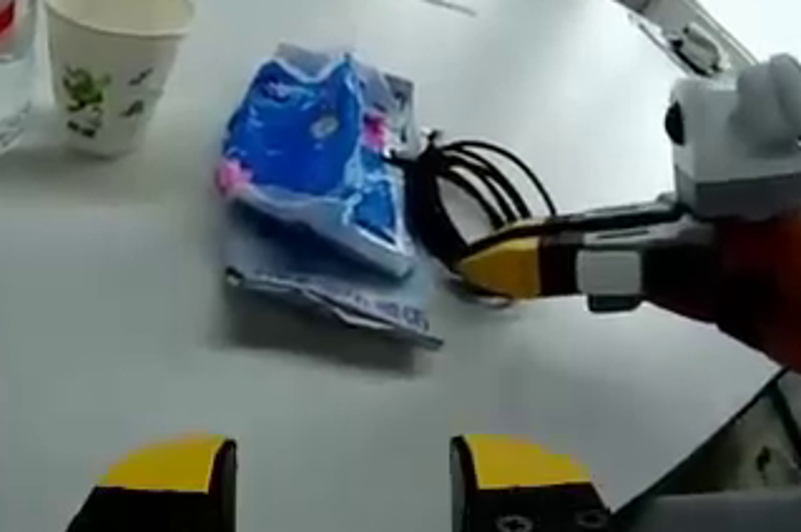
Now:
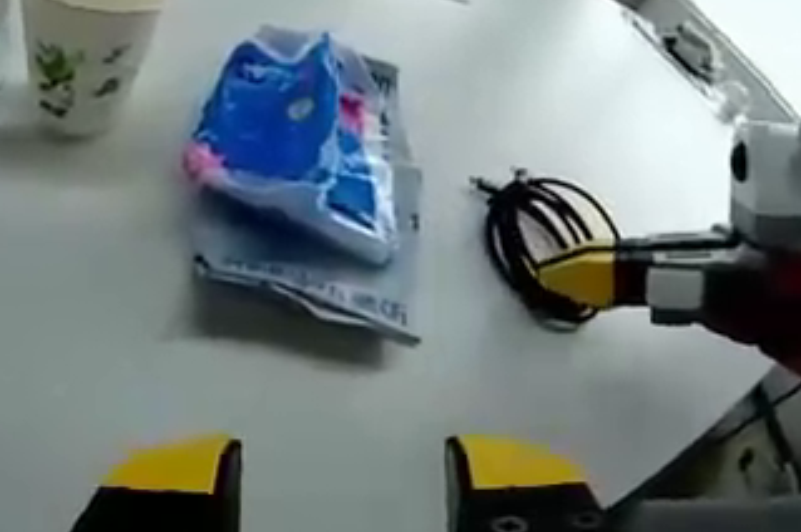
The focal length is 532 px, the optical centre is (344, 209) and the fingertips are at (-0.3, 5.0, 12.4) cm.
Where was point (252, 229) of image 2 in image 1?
[279, 242]
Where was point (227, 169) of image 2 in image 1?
[256, 184]
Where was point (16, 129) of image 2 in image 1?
[44, 149]
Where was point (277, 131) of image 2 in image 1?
[302, 148]
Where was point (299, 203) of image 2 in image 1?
[325, 218]
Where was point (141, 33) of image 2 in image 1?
[166, 56]
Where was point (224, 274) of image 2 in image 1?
[257, 284]
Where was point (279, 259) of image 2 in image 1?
[306, 271]
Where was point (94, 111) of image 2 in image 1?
[121, 131]
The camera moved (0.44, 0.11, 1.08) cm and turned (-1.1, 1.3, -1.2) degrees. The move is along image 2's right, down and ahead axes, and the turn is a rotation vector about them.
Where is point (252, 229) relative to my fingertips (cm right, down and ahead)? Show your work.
Same point in image 1: (279, 242)
Lens distortion: small
Without the rotation = (279, 242) rotated by (1.1, -1.3, 1.2) degrees = (266, 230)
Parallax in x = 266 - 252 = 14 px
Pixels from centre = 266 - 344 = -78 px
Depth = (focal length * move right - pixels from centre * move ahead) / parallax = (532 * 0.44 - (-78) * 1.08) / 14 = (234.08 - (-84.24)) / 14 = 318.32 / 14 = 22.7 cm
Right of the camera = (x - centre x) * depth / focal length = (252 - 344) * 22.7 / 532 = -3.9 cm
Down from the camera = (y - centre y) * depth / focal length = (229 - 209) * 22.7 / 532 = 0.9 cm
Offset = (right, down, depth) - fingertips = (-3.9, 0.9, 22.7) - (-0.3, 5.0, 12.4) = (-3.6, -4.1, 10.3) cm
Between the fingers? no
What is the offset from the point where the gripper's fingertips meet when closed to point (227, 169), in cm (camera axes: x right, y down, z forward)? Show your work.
Same point in image 1: (256, 184)
Lens distortion: too large to triangulate
Depth ~ 24.2 cm
Right of the camera ~ -5.5 cm
Down from the camera ~ -1.9 cm
Offset = (right, down, depth) - fingertips = (-5.5, -1.9, 24.2) - (-0.3, 5.0, 12.4) = (-5.2, -6.9, 11.8) cm
Between the fingers? no
